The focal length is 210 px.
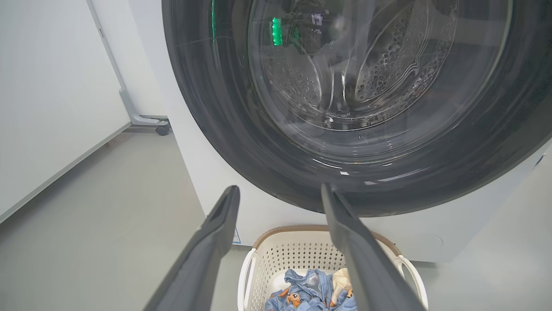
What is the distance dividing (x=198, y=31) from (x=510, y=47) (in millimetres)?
338

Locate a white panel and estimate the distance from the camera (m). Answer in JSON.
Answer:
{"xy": [51, 86], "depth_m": 0.693}

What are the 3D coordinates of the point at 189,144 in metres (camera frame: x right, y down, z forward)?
(-0.145, -0.035, 0.358)

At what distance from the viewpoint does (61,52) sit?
0.702m

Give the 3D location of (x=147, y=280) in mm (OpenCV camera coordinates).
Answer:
(-298, 267, 484)

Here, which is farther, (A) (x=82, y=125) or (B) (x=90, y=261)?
(A) (x=82, y=125)

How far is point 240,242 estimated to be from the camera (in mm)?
521

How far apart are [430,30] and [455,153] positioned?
16.0 centimetres

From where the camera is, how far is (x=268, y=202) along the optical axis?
414mm

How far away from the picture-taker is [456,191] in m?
0.293

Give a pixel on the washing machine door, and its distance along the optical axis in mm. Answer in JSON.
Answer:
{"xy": [224, 129], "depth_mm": 303}

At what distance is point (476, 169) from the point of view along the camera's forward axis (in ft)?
0.890

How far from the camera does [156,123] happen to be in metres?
1.031

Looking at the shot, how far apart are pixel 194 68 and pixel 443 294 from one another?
2.119ft

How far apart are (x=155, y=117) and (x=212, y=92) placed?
93.3 centimetres

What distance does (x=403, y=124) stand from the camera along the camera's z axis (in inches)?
12.62

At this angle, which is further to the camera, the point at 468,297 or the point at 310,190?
the point at 468,297

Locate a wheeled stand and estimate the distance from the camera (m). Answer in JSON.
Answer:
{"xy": [162, 128], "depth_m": 1.019}

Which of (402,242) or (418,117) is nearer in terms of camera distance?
(418,117)

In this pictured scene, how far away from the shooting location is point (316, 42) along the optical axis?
27.8 centimetres
